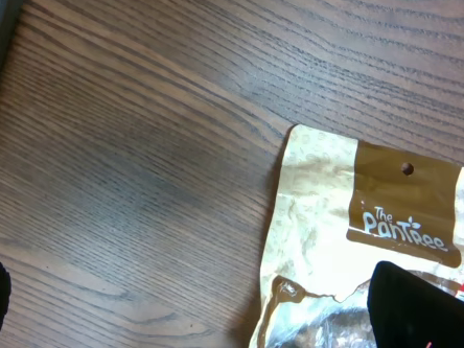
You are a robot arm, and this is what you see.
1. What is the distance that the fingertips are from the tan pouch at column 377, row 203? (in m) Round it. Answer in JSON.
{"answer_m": 0.16}
